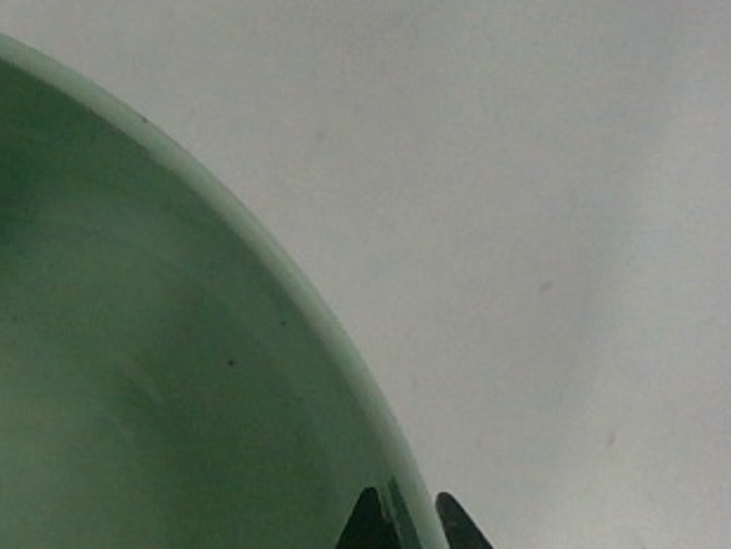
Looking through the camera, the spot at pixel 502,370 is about 8 in away.
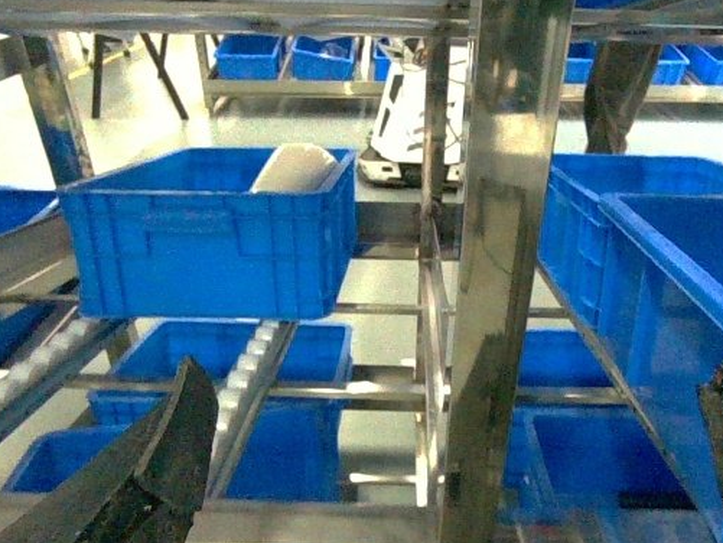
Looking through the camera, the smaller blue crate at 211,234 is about 27 in away.
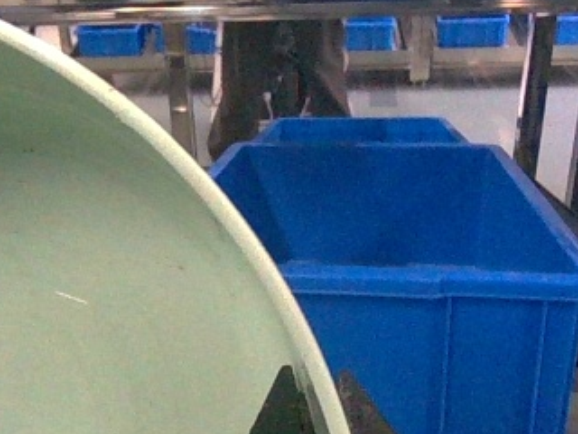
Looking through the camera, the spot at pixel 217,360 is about 4 in away.
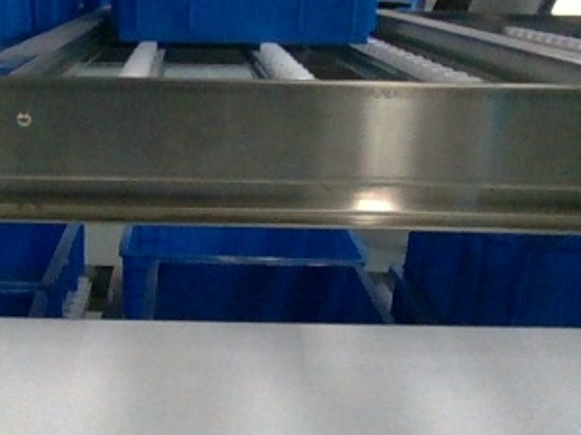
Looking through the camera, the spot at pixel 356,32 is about 38 in away.
